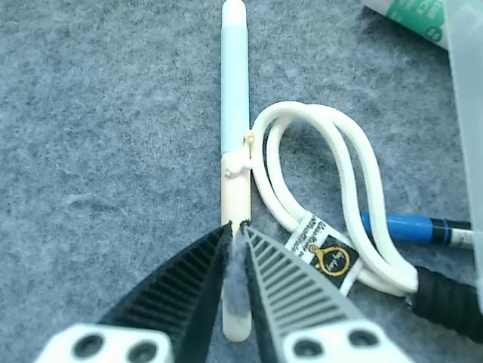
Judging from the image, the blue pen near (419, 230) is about 29 millimeters long.
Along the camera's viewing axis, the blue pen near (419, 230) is 125 millimeters out.
